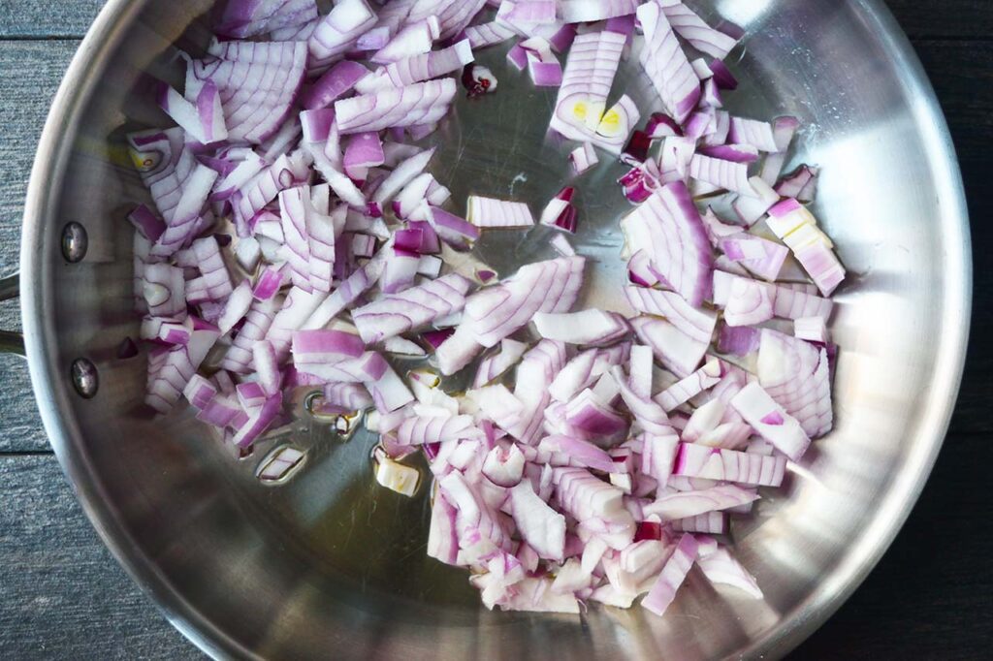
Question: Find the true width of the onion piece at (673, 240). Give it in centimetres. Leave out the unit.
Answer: 1.8

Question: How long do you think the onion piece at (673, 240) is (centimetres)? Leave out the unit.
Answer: 3.4

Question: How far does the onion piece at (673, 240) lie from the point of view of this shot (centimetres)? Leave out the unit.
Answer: 32.6

